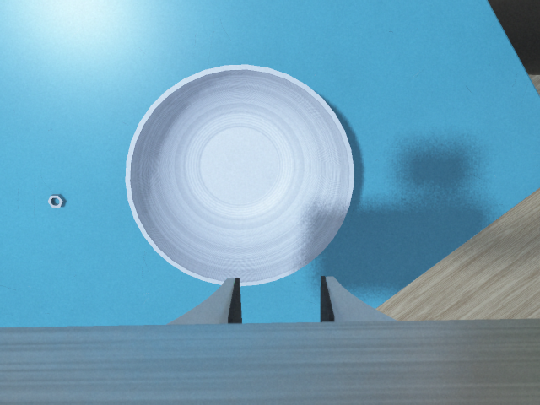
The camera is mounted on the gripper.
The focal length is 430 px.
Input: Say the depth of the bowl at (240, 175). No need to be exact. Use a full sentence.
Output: The depth at the bowl at (240, 175) is 342 millimetres.
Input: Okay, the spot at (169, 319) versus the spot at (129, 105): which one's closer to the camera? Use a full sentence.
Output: From the camera's viewpoint, the closer of the spot at (169, 319) and the spot at (129, 105) is the spot at (129, 105).
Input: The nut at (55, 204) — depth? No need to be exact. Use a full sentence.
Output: From where the picture was taken, the nut at (55, 204) is about 335 millimetres away.
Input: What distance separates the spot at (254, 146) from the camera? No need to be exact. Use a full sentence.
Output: The spot at (254, 146) lies at roughly 336 millimetres from the camera.
